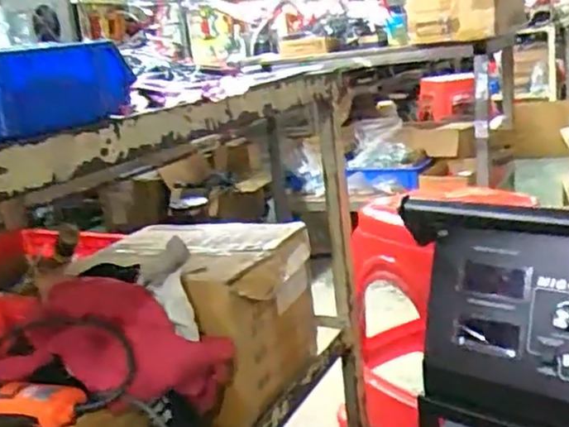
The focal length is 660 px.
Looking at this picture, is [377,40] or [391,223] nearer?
[391,223]

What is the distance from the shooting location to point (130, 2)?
1976mm

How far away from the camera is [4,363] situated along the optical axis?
29.44 inches

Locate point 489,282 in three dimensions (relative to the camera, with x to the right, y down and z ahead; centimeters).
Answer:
(21.7, 7.3, 71.0)

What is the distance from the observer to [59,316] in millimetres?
767

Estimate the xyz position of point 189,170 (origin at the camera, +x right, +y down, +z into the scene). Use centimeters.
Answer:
(-35.6, -16.0, 248.2)

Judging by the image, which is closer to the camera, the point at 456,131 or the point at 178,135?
the point at 178,135

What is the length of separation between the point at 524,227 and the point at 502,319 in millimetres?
134

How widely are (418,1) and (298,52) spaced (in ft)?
1.410

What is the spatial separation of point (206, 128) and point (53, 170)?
21.9 centimetres

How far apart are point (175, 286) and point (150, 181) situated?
191.7cm

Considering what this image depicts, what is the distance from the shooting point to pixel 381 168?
7.564ft

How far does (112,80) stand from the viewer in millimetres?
586

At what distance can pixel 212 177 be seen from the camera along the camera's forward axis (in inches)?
97.36

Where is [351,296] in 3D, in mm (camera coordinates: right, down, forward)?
(108, 135, 1076)

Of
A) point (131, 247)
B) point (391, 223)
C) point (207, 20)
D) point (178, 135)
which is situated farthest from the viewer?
point (207, 20)

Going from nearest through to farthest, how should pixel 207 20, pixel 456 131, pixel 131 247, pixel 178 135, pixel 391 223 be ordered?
pixel 178 135 < pixel 131 247 < pixel 391 223 < pixel 456 131 < pixel 207 20

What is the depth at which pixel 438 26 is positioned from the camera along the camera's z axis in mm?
1990

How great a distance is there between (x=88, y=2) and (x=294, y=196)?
992mm

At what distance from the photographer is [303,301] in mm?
964

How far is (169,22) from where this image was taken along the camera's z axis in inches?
85.06

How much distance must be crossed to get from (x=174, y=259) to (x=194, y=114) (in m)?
0.236

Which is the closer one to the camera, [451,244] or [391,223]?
[451,244]
